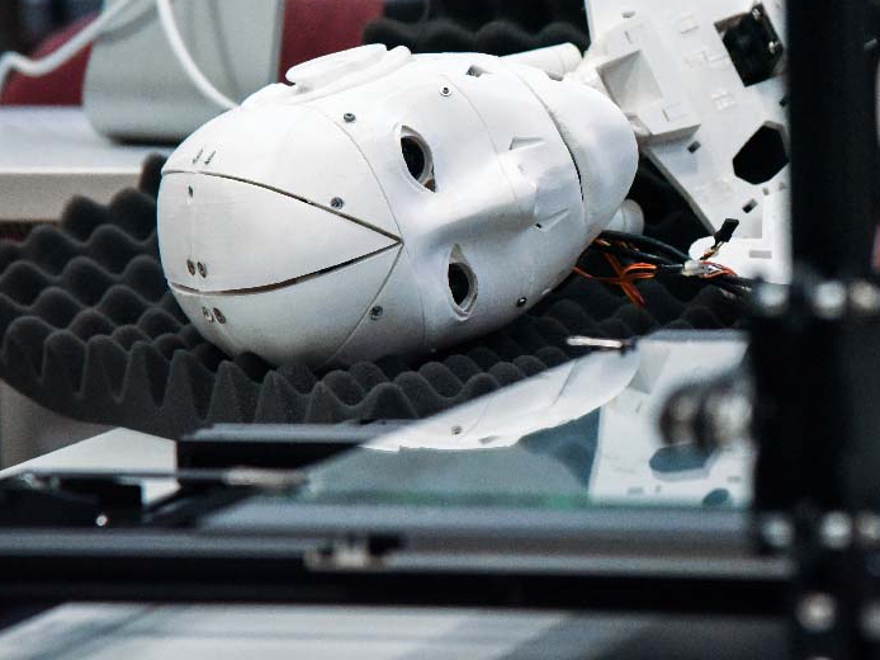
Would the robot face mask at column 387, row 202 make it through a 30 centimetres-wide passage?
Yep

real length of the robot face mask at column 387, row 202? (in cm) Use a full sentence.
The object referred to as the robot face mask at column 387, row 202 is roughly 22 centimetres long.

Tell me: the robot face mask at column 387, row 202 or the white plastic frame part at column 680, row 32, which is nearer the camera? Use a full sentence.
Out of the robot face mask at column 387, row 202 and the white plastic frame part at column 680, row 32, closest to the camera is the robot face mask.

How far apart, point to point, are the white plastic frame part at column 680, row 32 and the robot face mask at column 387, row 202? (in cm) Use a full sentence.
Taking depth into account, the white plastic frame part at column 680, row 32 and the robot face mask at column 387, row 202 are 33 centimetres apart.

